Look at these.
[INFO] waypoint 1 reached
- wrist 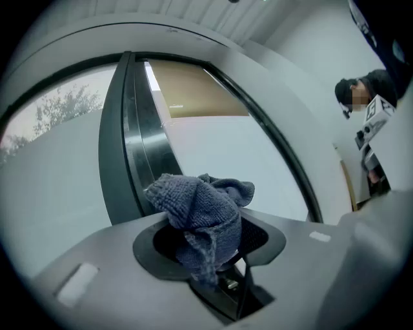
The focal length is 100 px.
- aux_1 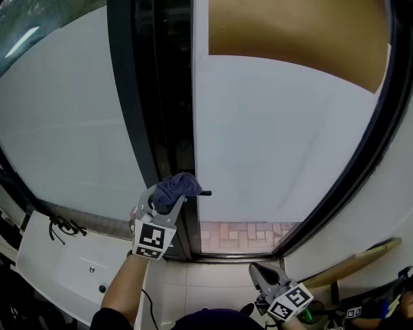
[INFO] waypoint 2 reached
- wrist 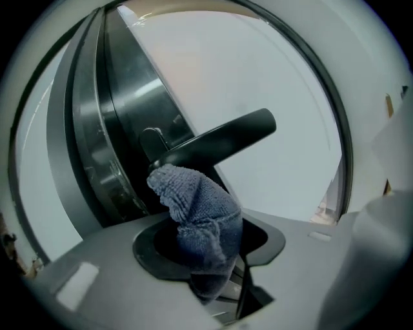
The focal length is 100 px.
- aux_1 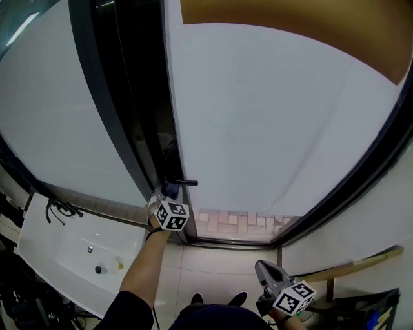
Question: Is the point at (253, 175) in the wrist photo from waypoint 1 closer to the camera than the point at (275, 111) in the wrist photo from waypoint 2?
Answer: No.

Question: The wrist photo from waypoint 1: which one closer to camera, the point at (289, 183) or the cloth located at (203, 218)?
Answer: The cloth located at (203, 218).

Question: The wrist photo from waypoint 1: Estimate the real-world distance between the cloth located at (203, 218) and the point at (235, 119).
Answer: 56.2cm.

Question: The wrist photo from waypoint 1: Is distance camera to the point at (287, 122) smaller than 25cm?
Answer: No.

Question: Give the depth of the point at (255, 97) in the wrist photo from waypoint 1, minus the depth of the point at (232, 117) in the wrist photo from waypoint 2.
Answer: 54.0cm.

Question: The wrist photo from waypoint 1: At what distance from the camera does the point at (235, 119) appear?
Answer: 51.9cm.

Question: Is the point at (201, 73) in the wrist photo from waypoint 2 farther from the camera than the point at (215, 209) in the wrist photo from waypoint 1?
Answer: Yes.

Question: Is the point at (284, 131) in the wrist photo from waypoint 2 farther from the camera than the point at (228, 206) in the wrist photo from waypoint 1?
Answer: Yes.

